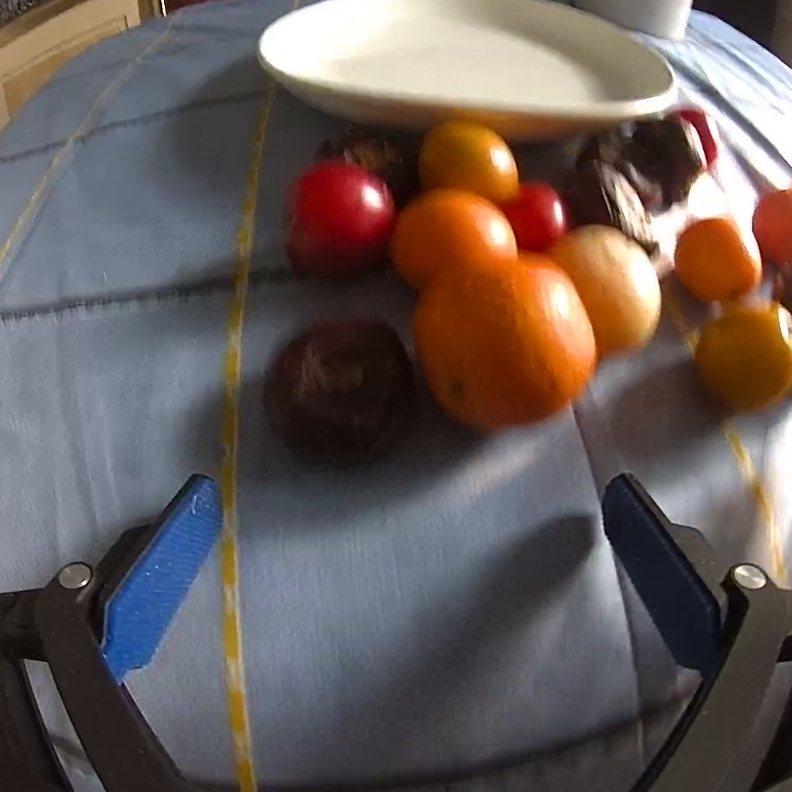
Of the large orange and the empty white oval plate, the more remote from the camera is the empty white oval plate.
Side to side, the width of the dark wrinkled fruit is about 39 millimetres.
